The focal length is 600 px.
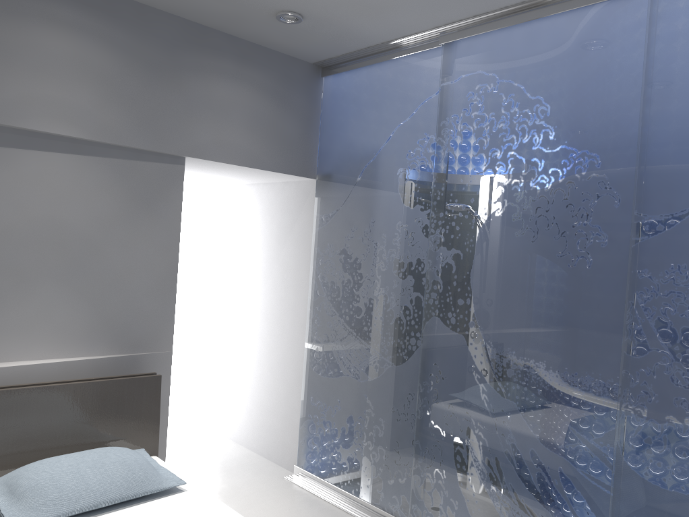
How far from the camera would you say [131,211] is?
3.18 meters

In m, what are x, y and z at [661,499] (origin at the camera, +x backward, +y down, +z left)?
(-2.28, 0.92, -1.21)

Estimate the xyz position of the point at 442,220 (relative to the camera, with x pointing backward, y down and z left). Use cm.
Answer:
(-315, -20, -52)

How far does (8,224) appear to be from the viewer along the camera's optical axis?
2796mm

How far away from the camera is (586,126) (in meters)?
2.59

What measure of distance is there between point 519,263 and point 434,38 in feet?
4.46

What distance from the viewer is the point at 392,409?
11.1 feet

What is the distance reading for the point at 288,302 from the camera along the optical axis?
419cm

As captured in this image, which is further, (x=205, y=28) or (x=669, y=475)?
(x=205, y=28)

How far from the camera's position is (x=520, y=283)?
110 inches

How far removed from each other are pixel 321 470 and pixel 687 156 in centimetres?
275

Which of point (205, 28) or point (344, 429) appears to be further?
point (344, 429)

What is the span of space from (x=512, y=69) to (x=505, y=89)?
10cm

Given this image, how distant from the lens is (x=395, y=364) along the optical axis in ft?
11.1

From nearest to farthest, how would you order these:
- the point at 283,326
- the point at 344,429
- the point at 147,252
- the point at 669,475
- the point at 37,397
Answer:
the point at 669,475, the point at 37,397, the point at 147,252, the point at 344,429, the point at 283,326

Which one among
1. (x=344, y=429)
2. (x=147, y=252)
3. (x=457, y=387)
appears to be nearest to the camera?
(x=457, y=387)

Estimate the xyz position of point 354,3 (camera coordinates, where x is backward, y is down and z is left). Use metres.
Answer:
(-2.93, -1.25, -0.05)

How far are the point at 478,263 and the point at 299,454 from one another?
75.0 inches

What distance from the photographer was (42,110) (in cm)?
281

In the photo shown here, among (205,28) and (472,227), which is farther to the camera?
(205,28)

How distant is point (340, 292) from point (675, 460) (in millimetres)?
2044

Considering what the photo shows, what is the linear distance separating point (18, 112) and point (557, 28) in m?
2.49

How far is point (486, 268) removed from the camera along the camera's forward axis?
116 inches
